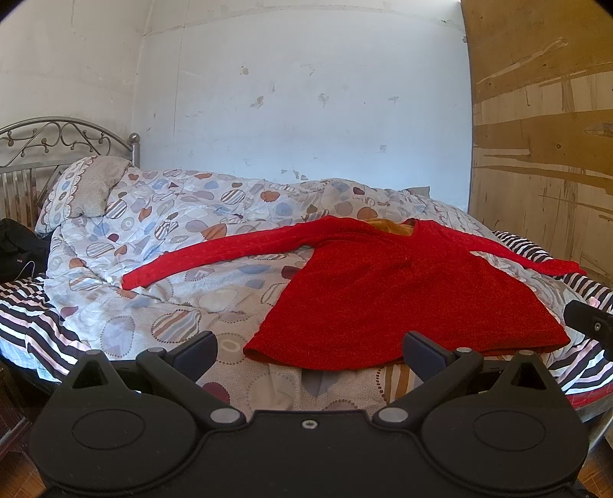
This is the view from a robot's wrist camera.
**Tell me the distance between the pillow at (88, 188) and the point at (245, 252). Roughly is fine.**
0.66 m

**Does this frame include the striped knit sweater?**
no

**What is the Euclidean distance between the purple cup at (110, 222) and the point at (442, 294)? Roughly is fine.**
not in the image

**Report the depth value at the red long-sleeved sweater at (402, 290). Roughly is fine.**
0.39 m

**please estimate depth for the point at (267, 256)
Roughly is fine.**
0.56 m

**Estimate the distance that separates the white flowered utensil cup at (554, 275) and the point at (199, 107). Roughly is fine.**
white flowered utensil cup not visible

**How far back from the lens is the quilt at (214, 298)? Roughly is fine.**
0.42 m

